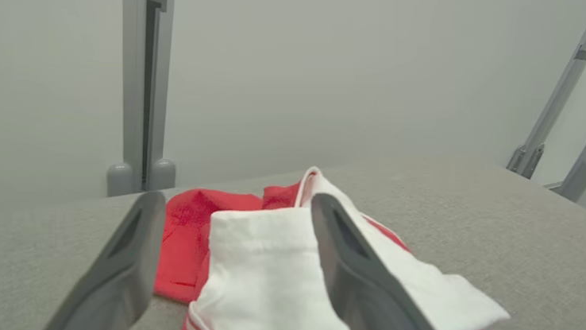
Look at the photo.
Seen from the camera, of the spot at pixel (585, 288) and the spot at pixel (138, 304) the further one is the spot at pixel (585, 288).
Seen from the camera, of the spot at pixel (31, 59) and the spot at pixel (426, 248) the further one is the spot at pixel (31, 59).
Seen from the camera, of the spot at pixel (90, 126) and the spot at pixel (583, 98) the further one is the spot at pixel (583, 98).
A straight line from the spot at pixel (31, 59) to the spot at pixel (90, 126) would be 117 millimetres long.
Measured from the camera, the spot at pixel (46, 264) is 228 millimetres away.
